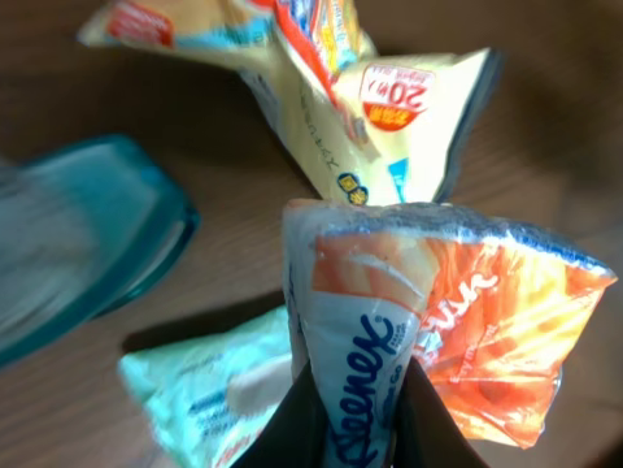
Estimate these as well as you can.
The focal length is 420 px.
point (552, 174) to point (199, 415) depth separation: 9 cm
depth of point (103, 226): 22 cm
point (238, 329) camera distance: 22 cm
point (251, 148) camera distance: 25 cm
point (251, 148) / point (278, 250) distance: 6 cm
